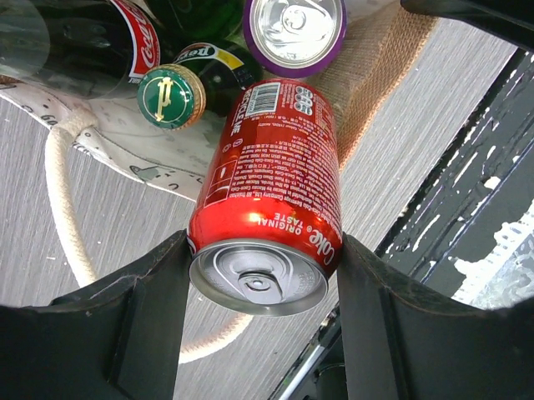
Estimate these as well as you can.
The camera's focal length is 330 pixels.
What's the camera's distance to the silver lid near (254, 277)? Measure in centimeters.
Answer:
about 12.2cm
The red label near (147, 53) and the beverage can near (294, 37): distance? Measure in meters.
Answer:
about 0.085m
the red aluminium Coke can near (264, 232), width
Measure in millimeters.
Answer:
about 58mm
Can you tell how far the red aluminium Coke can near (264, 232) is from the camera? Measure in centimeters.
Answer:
about 11.1cm
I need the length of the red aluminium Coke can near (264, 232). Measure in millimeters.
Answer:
about 115mm
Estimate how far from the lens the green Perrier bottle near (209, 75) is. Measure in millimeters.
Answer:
about 178mm
